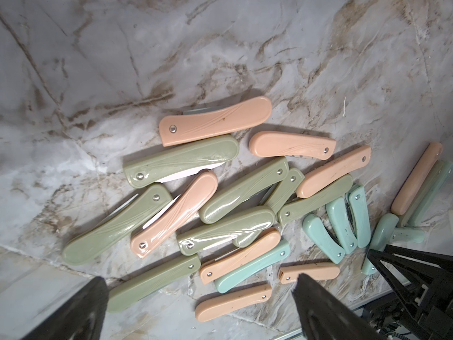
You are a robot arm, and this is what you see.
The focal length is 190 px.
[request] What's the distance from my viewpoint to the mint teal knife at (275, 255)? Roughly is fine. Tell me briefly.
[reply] The camera is separated from the mint teal knife at (275, 255) by 22cm.
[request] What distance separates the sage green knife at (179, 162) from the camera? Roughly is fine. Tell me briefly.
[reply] In camera coordinates, the sage green knife at (179, 162) has a depth of 16cm.
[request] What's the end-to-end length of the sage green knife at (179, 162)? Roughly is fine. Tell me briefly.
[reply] The span of the sage green knife at (179, 162) along its longest direction is 10cm.
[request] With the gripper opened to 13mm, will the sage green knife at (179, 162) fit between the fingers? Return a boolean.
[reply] false
